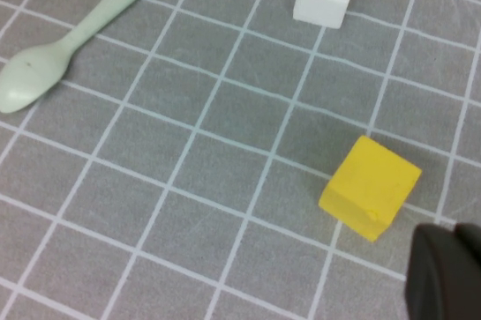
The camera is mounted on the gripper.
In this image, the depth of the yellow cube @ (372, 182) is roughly 10.4 in.
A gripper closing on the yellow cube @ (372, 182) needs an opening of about 1.3 in.
